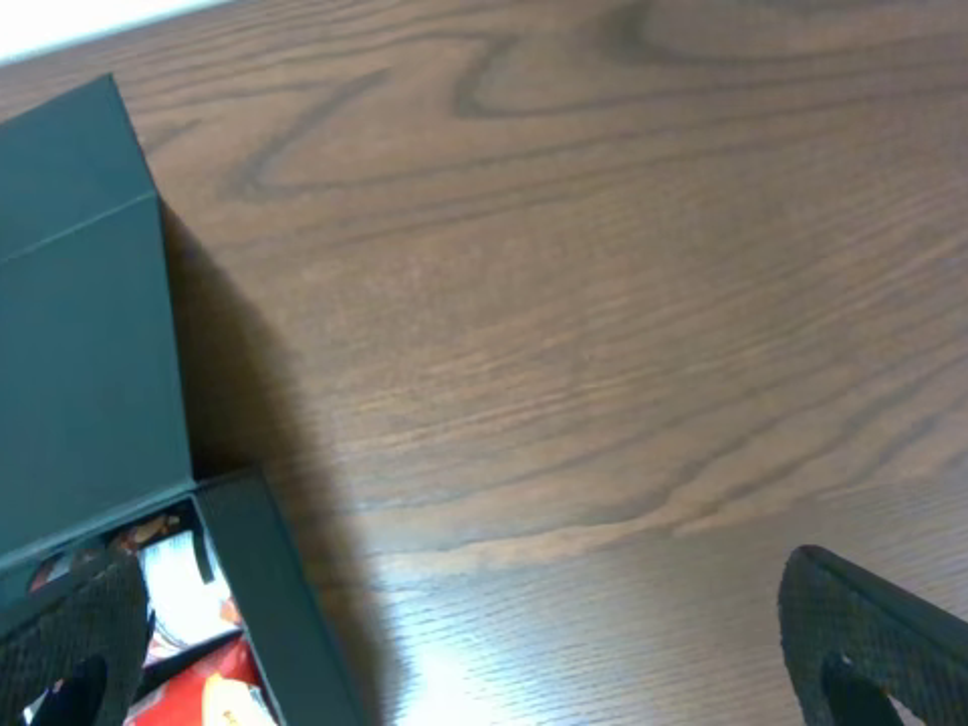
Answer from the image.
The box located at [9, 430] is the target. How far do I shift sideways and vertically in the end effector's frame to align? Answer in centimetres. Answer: 22.5 left, then 9.7 down
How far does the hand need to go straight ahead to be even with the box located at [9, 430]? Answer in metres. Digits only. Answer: 0.209
